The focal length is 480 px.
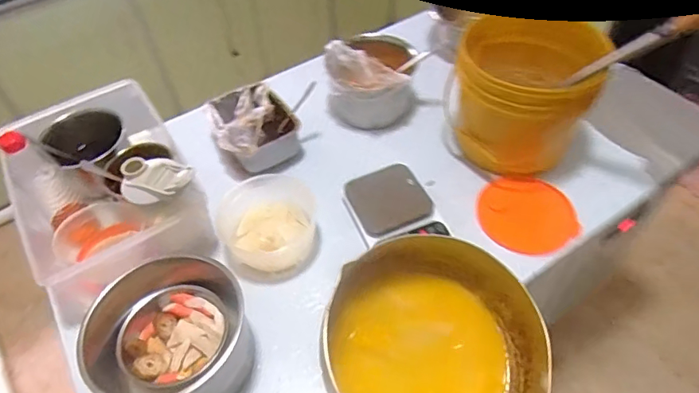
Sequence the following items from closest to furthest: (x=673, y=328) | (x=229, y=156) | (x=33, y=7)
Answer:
(x=229, y=156) < (x=673, y=328) < (x=33, y=7)

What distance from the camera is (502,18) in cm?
85.4

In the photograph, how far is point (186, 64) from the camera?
1.929 meters

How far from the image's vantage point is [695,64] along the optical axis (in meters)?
1.727

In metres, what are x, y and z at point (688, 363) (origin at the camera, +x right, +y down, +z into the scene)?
(0.962, 0.476, 1.364)

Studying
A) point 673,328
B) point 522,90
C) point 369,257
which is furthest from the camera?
point 673,328

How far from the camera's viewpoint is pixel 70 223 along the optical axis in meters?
0.777

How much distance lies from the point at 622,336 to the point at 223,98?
1.345m

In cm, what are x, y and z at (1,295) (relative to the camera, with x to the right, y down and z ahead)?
(-117.9, 33.6, 163.0)

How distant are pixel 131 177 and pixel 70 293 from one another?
0.672ft

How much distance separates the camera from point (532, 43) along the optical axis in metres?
0.865

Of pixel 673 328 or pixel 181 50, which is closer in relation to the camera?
pixel 673 328

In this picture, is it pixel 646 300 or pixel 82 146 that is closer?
pixel 82 146

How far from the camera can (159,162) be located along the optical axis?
2.301 ft

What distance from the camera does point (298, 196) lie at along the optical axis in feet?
2.633

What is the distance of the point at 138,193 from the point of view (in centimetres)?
68.4

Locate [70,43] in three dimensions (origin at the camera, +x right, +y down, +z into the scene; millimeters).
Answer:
(-1017, -558, 1751)

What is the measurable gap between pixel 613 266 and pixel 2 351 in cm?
188.3

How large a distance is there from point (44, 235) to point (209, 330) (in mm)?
304

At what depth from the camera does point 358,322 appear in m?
0.481

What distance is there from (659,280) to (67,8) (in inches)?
84.56

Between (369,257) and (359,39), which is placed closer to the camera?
(369,257)

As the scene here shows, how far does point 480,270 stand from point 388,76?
49.9 centimetres
